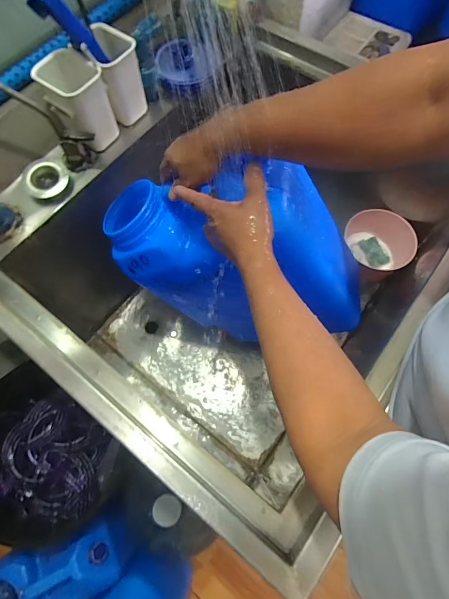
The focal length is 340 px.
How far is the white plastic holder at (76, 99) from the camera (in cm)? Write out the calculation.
Edges: (51, 52), (115, 141)
Actual span: about 17.0 cm
Span in the image = sqrt((115 - 51)^2 + (141 - 52)^2) = 110 px
Distance = focal length * actual span / span in the image = 340 * 17.0 / 110 = 52.5 cm
